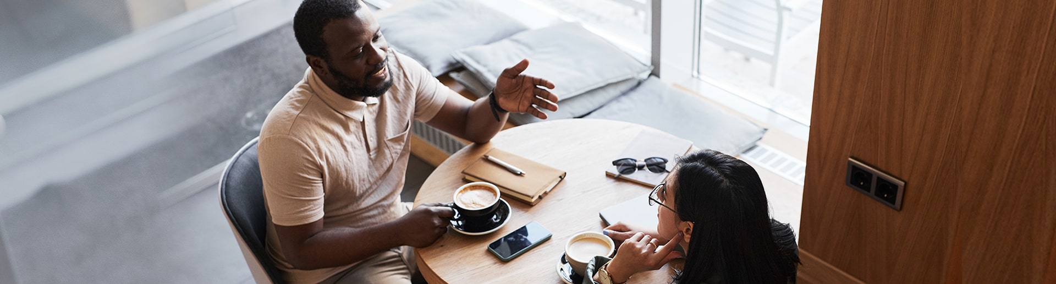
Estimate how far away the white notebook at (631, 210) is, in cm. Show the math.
Edges: (598, 212), (657, 216)
Real span across the view ≈ 13.7 cm
Span in pixels = √((657 - 598)² + (216 - 212)²) = 59 px
Focal length ≈ 800 px
Distance = focal length × real span / span in pixels = 800 × 13.7 / 59 = 185.8 cm
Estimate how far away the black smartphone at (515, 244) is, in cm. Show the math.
Edges: (494, 255), (546, 228)
Real span across the view ≈ 13.3 cm
Span in pixels = √((546 - 494)² + (255 - 228)²) = 59 px
Distance = focal length × real span / span in pixels = 800 × 13.3 / 59 = 180.3 cm
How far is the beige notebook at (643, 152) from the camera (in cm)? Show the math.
Edges: (605, 173), (692, 143)
Real span across the view ≈ 24.3 cm
Span in pixels = √((692 - 605)² + (173 - 143)²) = 92 px
Distance = focal length × real span / span in pixels = 800 × 24.3 / 92 = 211.3 cm
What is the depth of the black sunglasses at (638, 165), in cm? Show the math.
Edges: (611, 163), (669, 161)
Real span across the view ≈ 14.6 cm
Span in pixels = √((669 - 611)² + (163 - 161)²) = 58 px
Distance = focal length × real span / span in pixels = 800 × 14.6 / 58 = 201.4 cm
